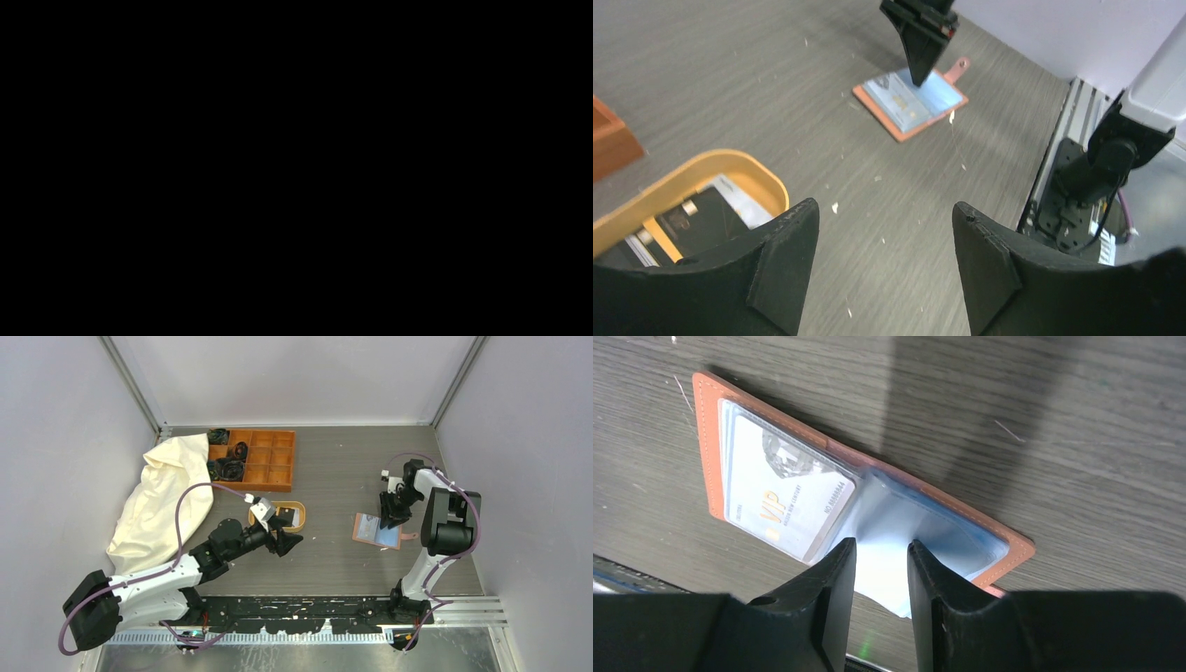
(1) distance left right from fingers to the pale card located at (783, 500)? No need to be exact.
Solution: Best guess: 5 centimeters to the left.
